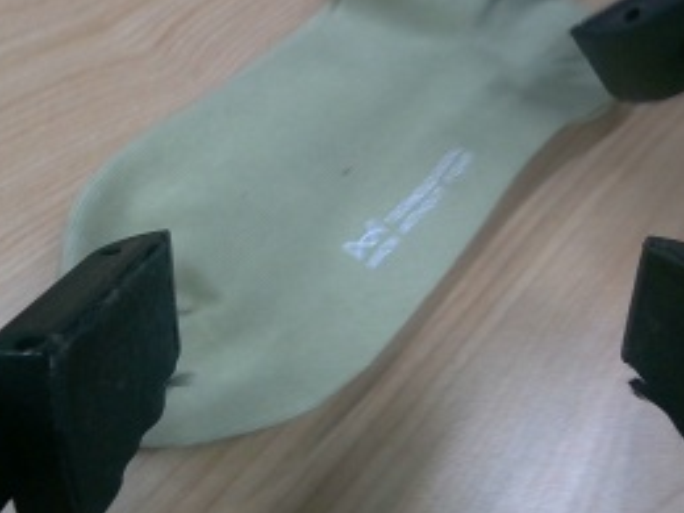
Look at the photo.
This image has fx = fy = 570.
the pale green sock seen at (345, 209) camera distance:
0.153 m.
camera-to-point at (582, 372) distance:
0.146 m.
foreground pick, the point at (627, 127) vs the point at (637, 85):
The point at (637, 85).
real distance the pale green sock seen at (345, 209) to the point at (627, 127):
0.101 m.
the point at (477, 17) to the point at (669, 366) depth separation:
0.092 m.
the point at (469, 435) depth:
0.136 m.
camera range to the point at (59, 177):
0.150 m.
